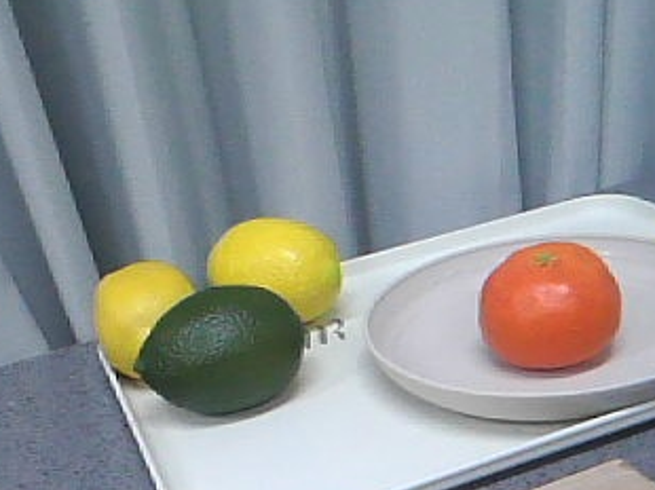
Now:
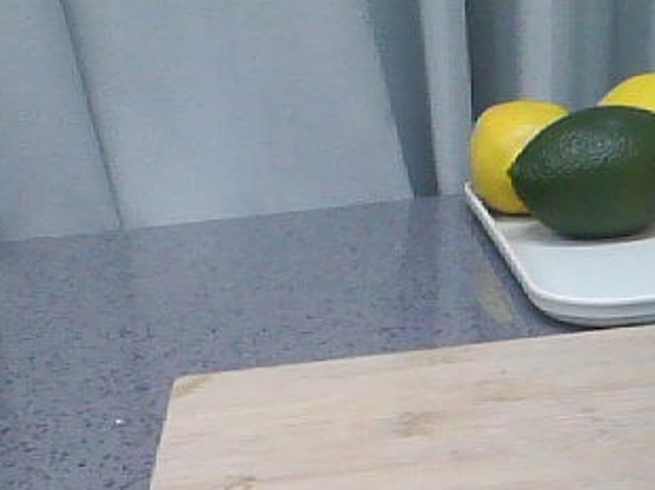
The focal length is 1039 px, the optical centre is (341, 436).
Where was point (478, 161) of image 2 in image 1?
[106, 332]
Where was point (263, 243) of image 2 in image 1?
out of view
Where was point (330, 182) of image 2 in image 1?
out of view
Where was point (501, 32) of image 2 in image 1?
[105, 175]
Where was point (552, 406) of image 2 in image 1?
out of view
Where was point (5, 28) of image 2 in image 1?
out of view
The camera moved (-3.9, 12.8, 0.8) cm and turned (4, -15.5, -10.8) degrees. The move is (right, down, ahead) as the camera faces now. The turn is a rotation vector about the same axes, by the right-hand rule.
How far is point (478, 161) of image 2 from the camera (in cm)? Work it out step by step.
In image 1: (106, 332)
Lens distortion: small
With the camera's turn undone = (106, 332) rotated by (-4, 15.5, 10.8) degrees = (406, 391)
Parallax in y = 391 − 161 = 230 px
Pixels from centre = 391 − 436 = -45 px
Depth = (focal length × move down − pixels from centre × move ahead) / parallax = (1039 × 12.8 − (-45) × 0.8) / 230 = (13299.2 − (-36)) / 230 = 13335.2 / 230 = 58.0 cm
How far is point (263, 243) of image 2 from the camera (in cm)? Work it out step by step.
In image 1: out of view, so can't triangulate
Estimated depth ≈ 58.9 cm
